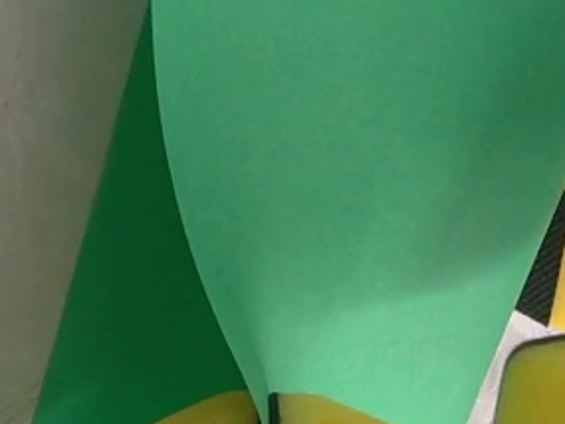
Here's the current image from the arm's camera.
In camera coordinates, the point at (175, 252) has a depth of 4 inches.
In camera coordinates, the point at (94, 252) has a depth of 4 inches.
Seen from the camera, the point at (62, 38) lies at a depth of 3 inches.
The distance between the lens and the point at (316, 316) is 5 inches.
